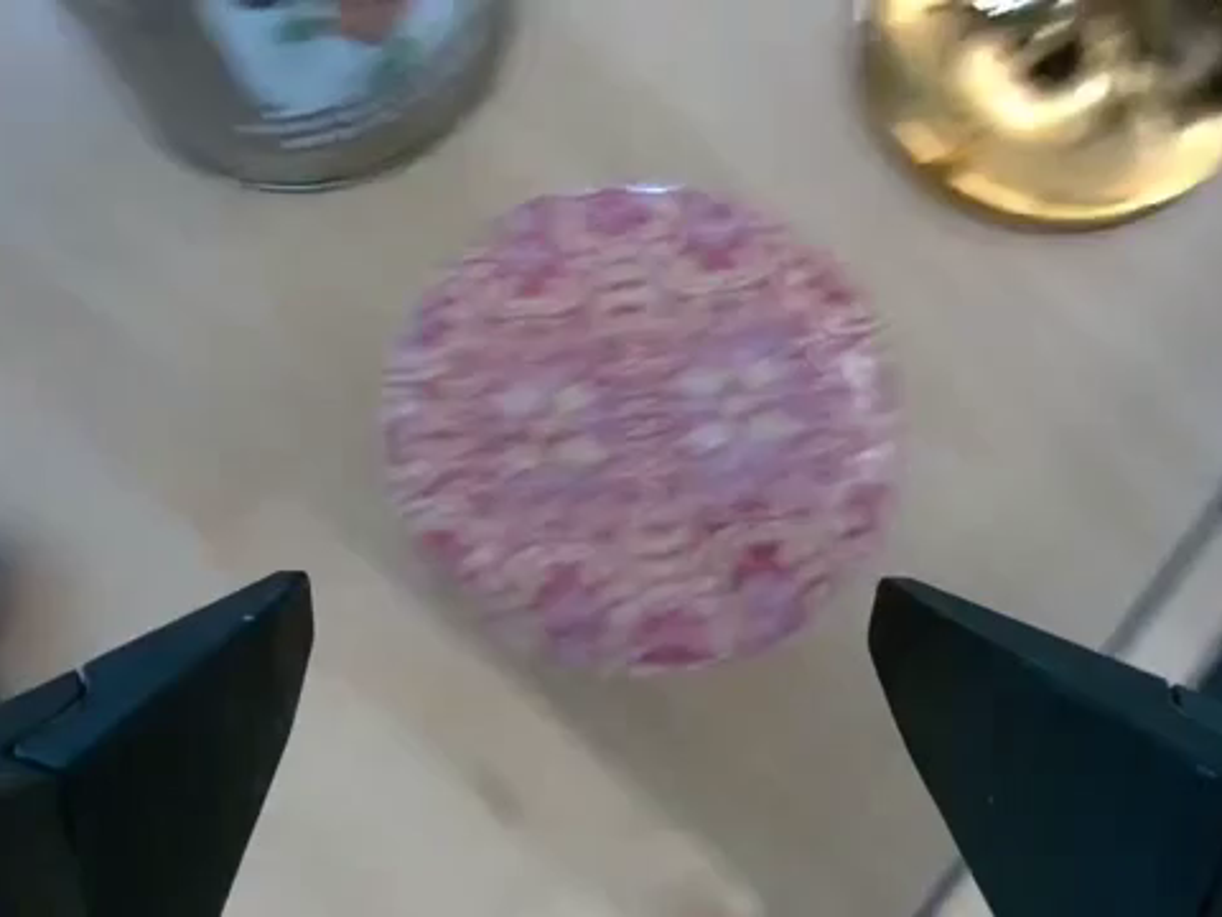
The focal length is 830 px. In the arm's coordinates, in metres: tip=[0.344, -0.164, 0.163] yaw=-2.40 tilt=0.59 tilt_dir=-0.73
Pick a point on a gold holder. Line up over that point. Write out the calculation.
Gold holder: pixel (1050, 103)
Where the gripper would land: (588, 610)
Error right in the image ≈ 0.083 m
Error up in the image ≈ 0.088 m
Image right, in the arm's axes = (cos(yaw), sin(yaw)) = (cos(-2.40), sin(-2.40)) = (-0.737, -0.675)
Image up, in the arm's axes = (-sin(yaw), cos(yaw)) = (0.675, -0.737)
Move = error right · image right + error up · image up = 0.083 · (-0.737, -0.675) + 0.088 · (0.675, -0.737) = (-0.002, -0.121) m
Target = tip + move = (0.344, -0.164) + (-0.002, -0.121) = (0.342, -0.285) m
Length of the move = √((-0.002)² + (-0.121)²) = 0.121 m
Lined up before the move (within 0.02 m)? 0.121 ≥ 0.02, so no
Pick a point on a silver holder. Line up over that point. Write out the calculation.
Silver holder: pixel (301, 92)
Where the gripper would land: (588, 610)
Error right in the image ≈ -0.042 m
Error up in the image ≈ 0.078 m
Image right, in the arm's axes = (cos(yaw), sin(yaw)) = (cos(-2.40), sin(-2.40)) = (-0.737, -0.675)
Image up, in the arm's axes = (-sin(yaw), cos(yaw)) = (0.675, -0.737)
Move = error right · image right + error up · image up = -0.042 · (-0.737, -0.675) + 0.078 · (0.675, -0.737) = (0.084, -0.029) m
Target = tip + move = (0.344, -0.164) + (0.084, -0.029) = (0.428, -0.193) m
Length of the move = √(0.084² + (-0.029)²) = 0.089 m
Lined up before the move (within 0.02 m)? 0.089 ≥ 0.02, so no
